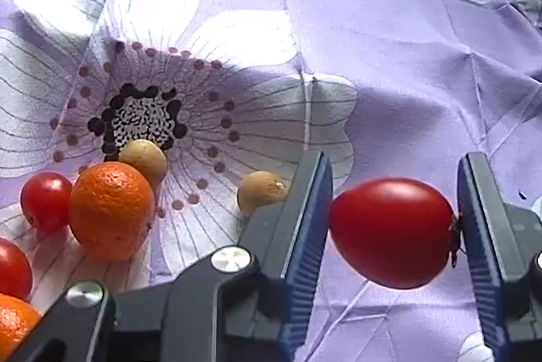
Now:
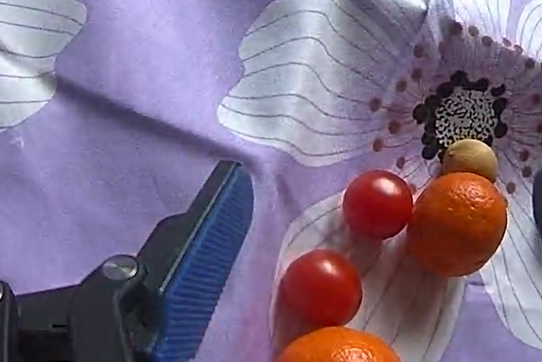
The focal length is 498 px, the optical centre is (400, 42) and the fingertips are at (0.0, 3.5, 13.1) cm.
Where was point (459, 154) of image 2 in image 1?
[122, 152]
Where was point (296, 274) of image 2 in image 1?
out of view
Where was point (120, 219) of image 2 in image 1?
out of view
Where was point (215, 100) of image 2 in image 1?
out of view
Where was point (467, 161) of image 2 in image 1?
[125, 156]
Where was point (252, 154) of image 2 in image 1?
out of view
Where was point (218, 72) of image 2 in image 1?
out of view
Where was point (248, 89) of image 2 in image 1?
out of view
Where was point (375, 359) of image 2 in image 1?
[12, 314]
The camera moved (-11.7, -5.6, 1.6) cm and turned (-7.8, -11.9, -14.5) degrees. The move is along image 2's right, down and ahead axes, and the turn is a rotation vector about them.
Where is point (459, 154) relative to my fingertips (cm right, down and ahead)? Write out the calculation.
Match in image 1: (122, 152)
Lens distortion: too large to triangulate
Estimated depth: about 21.4 cm
Right of the camera = (x - centre x) * depth / focal length = (459 - 400) * 21.4 / 498 = 2.5 cm
Down from the camera = (y - centre y) * depth / focal length = (154 - 42) * 21.4 / 498 = 4.8 cm
Offset = (right, down, depth) - fingertips = (2.5, 4.8, 21.4) - (0.0, 3.5, 13.1) = (2.5, 1.3, 8.3) cm
Between the fingers? no
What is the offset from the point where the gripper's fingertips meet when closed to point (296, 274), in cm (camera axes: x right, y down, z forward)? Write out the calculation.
Match in image 1: out of view, so can't triangulate
Estimated depth: about 15.2 cm
Right of the camera: about -3.5 cm
Down from the camera: about 7.8 cm
Offset = (right, down, depth) - fingertips = (-3.5, 7.8, 15.2) - (0.0, 3.5, 13.1) = (-3.5, 4.3, 2.1) cm
Between the fingers? no
